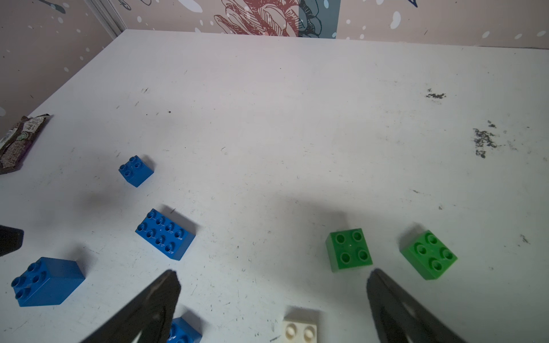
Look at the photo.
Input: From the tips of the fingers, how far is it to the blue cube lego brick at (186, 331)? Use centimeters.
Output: approximately 15.6 cm
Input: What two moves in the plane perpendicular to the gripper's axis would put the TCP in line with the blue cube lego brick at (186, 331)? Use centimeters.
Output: left 8.5 cm, down 12.5 cm
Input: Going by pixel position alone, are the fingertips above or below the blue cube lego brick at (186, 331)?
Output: above
